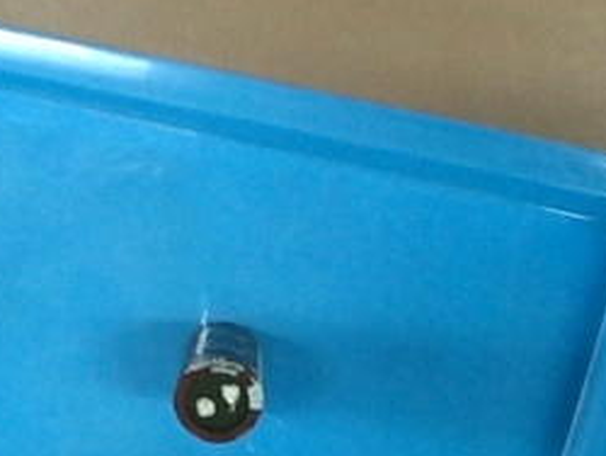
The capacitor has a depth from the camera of 31.2 cm.
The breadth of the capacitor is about 2.7 cm.
